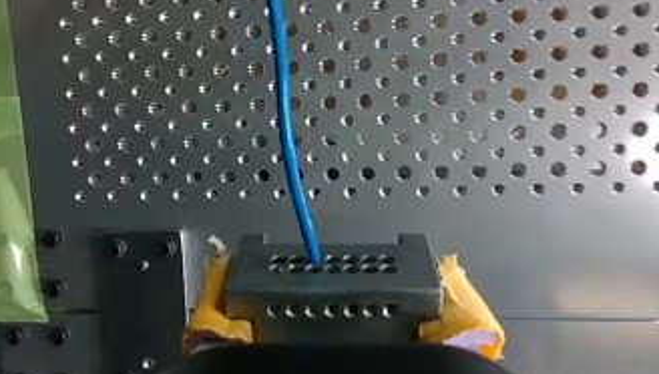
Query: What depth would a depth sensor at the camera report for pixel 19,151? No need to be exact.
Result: 14 in
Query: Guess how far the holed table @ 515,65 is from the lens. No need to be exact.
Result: 13 in
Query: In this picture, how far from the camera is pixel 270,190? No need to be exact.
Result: 13 in
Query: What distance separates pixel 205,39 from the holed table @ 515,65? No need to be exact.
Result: 7 in
